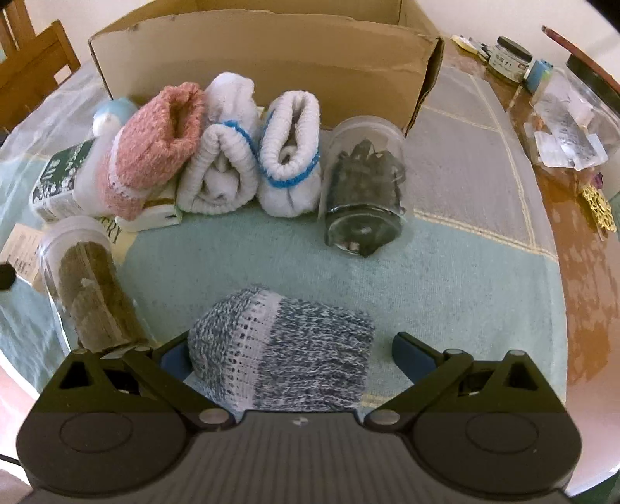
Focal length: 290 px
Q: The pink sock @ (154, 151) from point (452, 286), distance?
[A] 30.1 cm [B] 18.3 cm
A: B
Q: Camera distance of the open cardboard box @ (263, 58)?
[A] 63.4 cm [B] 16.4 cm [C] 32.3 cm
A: B
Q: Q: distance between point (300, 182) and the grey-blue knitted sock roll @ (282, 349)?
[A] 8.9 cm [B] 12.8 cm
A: A
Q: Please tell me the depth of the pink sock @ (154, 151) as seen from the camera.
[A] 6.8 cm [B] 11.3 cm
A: B
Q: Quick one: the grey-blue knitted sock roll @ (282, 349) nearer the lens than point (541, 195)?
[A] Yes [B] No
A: A
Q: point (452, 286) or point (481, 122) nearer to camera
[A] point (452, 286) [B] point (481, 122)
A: A
